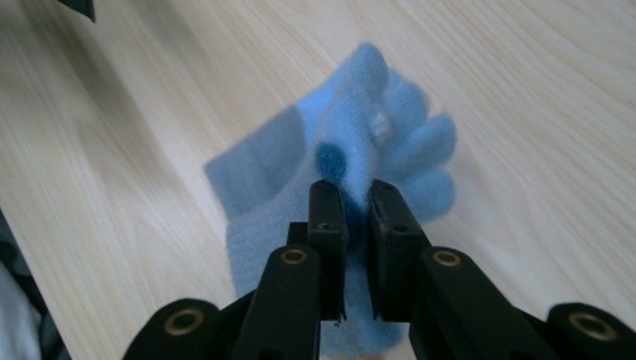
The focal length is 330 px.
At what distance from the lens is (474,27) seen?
0.689ft

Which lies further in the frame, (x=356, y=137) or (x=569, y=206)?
(x=569, y=206)

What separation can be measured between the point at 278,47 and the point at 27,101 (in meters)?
0.178

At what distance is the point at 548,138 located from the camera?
19.0cm

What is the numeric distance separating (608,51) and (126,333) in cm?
33.3

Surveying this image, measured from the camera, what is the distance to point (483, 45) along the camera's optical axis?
20.7 cm

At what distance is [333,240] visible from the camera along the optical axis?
0.067 meters

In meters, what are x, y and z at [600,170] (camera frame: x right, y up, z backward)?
(0.161, 0.005, -0.184)

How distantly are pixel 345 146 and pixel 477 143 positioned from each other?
0.451ft

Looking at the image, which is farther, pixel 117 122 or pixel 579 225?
pixel 117 122

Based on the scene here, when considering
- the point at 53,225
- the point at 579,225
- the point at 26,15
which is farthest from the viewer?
the point at 26,15

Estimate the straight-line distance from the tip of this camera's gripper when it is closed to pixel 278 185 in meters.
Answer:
0.077

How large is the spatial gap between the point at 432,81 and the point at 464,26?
0.148 feet

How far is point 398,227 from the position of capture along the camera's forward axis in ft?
0.219

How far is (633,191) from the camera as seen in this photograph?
18.0 centimetres

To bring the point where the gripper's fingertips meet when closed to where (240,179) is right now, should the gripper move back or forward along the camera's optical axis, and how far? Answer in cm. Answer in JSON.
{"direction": "forward", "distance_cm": 7.0}

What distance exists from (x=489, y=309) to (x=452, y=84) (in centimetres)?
18.0

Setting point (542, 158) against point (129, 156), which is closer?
point (542, 158)

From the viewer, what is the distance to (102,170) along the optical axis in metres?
0.209

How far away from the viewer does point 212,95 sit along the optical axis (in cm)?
21.5

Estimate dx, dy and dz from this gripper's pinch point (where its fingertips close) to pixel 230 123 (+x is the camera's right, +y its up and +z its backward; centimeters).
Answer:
(-6.5, 4.3, -9.7)

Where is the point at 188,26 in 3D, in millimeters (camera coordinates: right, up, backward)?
(-91, 108, -229)

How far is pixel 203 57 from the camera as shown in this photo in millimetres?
222

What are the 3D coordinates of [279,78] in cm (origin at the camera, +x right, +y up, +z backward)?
(-2.5, 6.6, -21.3)

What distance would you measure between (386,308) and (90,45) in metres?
0.270

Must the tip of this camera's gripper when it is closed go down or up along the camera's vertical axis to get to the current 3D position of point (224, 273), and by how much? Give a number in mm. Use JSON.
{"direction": "down", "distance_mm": 48}

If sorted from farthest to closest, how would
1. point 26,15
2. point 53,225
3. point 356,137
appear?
point 26,15
point 53,225
point 356,137
